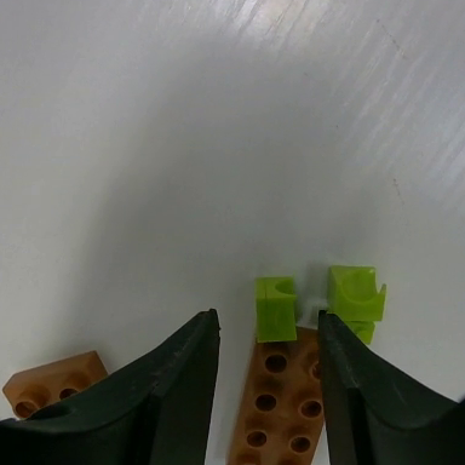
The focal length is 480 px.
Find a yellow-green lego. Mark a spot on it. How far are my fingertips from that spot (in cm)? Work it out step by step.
Where the fingertips would meet: pixel (266, 322), depth: about 14.9 cm
Yellow-green lego: pixel (276, 299), depth: about 14.7 cm
Ahead = object depth - fingertip depth = 14.7 - 14.9 = -0.2 cm
Right of the fingertips: about 0.3 cm
Down from the fingertips: about -0.7 cm
Straight-line distance = sqrt(ahead^2 + right^2 + down^2) = sqrt((-0.2)^2 + 0.3^2 + (-0.7)^2) = 0.8 cm
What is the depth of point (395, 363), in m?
0.18
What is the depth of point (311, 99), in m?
0.14
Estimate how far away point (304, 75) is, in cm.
13.8
